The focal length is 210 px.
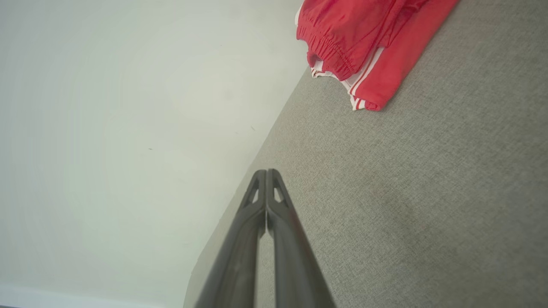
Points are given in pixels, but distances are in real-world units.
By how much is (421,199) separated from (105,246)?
1024mm

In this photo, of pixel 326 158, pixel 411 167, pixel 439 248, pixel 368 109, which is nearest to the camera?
pixel 439 248

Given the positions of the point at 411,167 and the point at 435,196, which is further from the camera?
the point at 411,167

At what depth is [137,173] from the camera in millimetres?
651

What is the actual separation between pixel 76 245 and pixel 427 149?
110.0cm

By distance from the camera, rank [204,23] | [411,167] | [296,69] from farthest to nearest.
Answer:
[296,69] > [204,23] > [411,167]

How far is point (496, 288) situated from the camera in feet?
0.327

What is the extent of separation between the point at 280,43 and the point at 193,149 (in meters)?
0.376

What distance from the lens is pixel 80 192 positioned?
660 millimetres

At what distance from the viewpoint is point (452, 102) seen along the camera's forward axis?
0.487 ft

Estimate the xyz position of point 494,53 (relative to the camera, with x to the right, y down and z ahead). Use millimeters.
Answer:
(150, -79, 133)

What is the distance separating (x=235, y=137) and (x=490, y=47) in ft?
1.830

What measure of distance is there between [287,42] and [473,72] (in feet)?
1.511

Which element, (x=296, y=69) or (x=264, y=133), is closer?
(x=296, y=69)

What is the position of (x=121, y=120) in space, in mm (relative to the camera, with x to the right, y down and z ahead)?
(-415, -135, 566)

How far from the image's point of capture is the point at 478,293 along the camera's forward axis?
10.5 cm

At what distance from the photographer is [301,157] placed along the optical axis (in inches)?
12.23

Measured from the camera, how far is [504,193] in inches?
4.27

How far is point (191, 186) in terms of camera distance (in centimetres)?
69.7

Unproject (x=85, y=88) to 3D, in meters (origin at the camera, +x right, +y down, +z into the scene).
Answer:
(-0.476, -0.205, 0.516)

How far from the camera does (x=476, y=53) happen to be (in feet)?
0.472

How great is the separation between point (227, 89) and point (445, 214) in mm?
542

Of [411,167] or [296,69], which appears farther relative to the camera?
[296,69]
